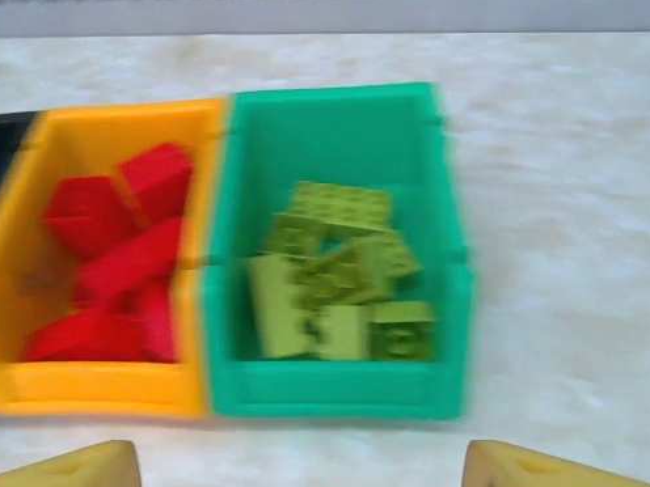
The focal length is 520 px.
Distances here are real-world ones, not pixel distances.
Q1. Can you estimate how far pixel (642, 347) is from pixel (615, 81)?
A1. Roughly 22.7 centimeters in a straight line.

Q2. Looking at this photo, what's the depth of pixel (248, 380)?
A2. 23.9 centimeters.

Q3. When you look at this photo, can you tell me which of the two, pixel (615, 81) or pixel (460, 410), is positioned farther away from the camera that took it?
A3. I'd go with pixel (615, 81).

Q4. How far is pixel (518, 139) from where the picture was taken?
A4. 38.2 centimeters from the camera.

